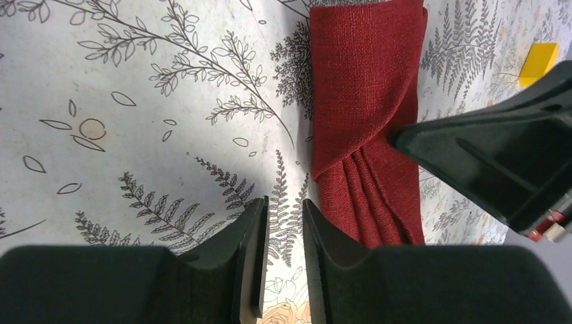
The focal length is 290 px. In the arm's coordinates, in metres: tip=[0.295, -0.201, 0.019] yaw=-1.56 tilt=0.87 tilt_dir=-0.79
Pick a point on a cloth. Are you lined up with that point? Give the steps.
Cloth: pixel (366, 37)
Spot straight below the gripper: (271, 195)
Offset right in the picture ≈ 0.034 m
Offset up in the picture ≈ 0.079 m
Picture right, in the arm's axes = (cos(yaw), sin(yaw)) = (cos(-1.56), sin(-1.56)) = (0.011, -1.000)
Picture up, in the arm's axes = (-sin(yaw), cos(yaw)) = (1.000, 0.011)
Move = offset right * picture right + offset up * picture up = 0.034 * (0.011, -1.000) + 0.079 * (1.000, 0.011) = (0.079, -0.033) m
Target = tip + move = (0.295, -0.201) + (0.079, -0.033) = (0.374, -0.234) m
Distance to move = sqrt(0.079^2 + (-0.033)^2) = 0.086 m
Lined up (within 0.02 m)? 0.086 >= 0.02, so no
